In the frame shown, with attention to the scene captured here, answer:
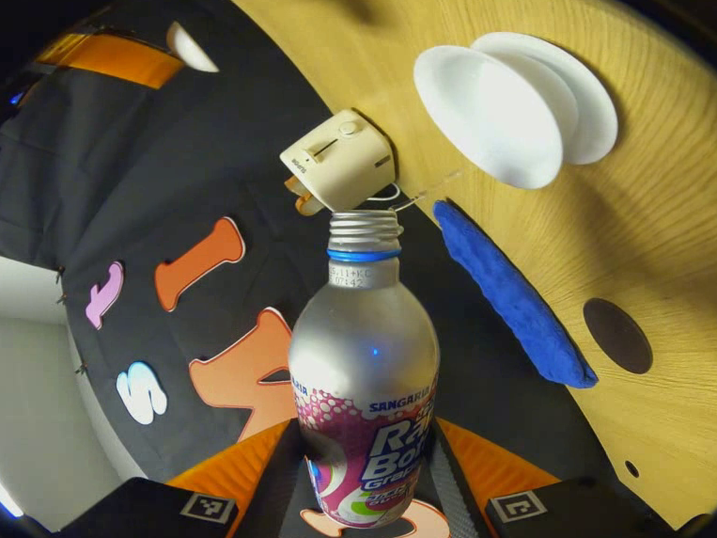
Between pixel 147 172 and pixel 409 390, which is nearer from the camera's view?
pixel 409 390

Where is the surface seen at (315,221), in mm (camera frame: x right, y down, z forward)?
(-91, -116, 629)

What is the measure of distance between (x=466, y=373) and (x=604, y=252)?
42.0 cm

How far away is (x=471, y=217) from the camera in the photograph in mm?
413

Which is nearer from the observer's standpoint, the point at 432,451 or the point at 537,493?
the point at 537,493

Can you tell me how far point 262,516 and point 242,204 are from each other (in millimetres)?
673

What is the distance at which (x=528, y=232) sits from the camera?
10.80 inches

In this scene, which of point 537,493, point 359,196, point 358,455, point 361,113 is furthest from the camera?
point 359,196

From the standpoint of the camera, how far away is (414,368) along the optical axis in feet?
0.312

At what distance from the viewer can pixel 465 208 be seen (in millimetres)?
404

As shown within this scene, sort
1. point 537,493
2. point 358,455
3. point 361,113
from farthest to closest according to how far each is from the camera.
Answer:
point 361,113 → point 358,455 → point 537,493

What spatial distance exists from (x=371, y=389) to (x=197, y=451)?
866 mm

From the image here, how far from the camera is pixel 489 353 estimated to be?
1.681 ft

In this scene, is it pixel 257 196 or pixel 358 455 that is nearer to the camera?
pixel 358 455

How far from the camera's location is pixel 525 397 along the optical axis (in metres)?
0.460

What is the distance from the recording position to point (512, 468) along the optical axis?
0.245 feet

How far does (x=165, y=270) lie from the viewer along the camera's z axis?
2.198 feet

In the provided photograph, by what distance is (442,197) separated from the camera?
0.465 meters

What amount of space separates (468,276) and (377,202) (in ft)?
0.926

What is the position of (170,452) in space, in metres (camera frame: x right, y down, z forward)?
(-0.592, 0.623, 0.624)

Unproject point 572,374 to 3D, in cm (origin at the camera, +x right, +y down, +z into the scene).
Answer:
(30.2, 15.7, 31.7)

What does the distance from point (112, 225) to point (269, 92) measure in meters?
0.612

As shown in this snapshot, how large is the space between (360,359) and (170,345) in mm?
834
